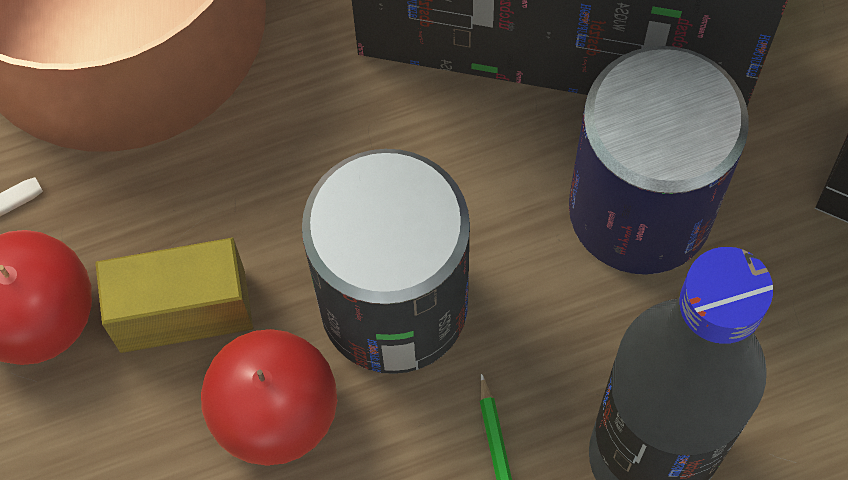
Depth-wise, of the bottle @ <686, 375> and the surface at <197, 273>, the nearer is the bottle @ <686, 375>.
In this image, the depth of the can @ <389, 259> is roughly 67.3 cm.
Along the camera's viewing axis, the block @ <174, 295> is 73.6 cm out.
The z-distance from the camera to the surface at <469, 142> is 81.6 cm.
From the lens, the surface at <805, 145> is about 81.2 cm away.
